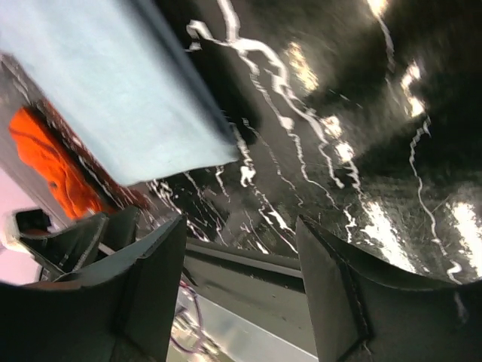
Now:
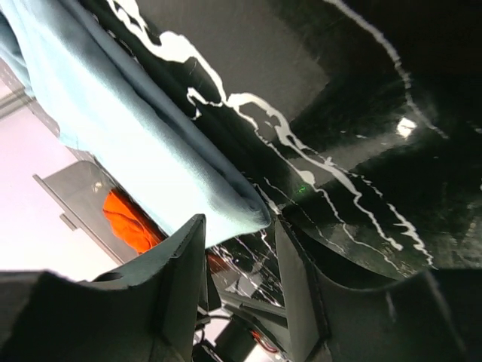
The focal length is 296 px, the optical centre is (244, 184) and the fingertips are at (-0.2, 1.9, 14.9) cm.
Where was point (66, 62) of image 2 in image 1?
out of view
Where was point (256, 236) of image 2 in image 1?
[210, 172]
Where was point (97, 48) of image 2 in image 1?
out of view
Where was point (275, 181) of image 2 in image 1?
[253, 122]
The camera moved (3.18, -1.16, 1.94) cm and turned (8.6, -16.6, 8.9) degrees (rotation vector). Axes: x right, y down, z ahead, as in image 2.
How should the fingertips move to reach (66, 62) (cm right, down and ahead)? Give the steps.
Same point in image 1: out of view, so can't triangulate
Depth ≈ 15.9 cm
Right of the camera = (x − centre x) × depth ÷ focal length = (66 − 244) × 15.9 ÷ 296 = -9.6 cm
Down from the camera = (y − centre y) × depth ÷ focal length = (62 − 184) × 15.9 ÷ 296 = -6.6 cm
Offset = (right, down, depth) − fingertips = (-9.6, -6.6, 15.9) − (-0.2, 1.9, 14.9) = (-9.4, -8.5, 1.0) cm
Is that point where the fingertips would close? no
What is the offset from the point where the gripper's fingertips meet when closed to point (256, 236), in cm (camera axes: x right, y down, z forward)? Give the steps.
Same point in image 1: (210, 172)
Lens distortion: small
Corrected for the turn = (210, 172) rotated by (-8.6, 16.6, -8.9) degrees = (298, 216)
Shift in x = 298 − 256 = 42 px
Pixels from centre = 298 − 244 = 54 px
Depth = (focal length × move right − pixels from centre × move ahead) ÷ shift = (296 × 3.18 − 54 × 1.94) ÷ 42 = (941.28 − 104.76) ÷ 42 = 836.52 ÷ 42 = 19.9 cm
Right of the camera = (x − centre x) × depth ÷ focal length = (256 − 244) × 19.9 ÷ 296 = 0.8 cm
Down from the camera = (y − centre y) × depth ÷ focal length = (236 − 184) × 19.9 ÷ 296 = 3.5 cm
Offset = (right, down, depth) − fingertips = (0.8, 3.5, 19.9) − (-0.2, 1.9, 14.9) = (1.0, 1.6, 5.0) cm
Is that point where the fingertips would close? no
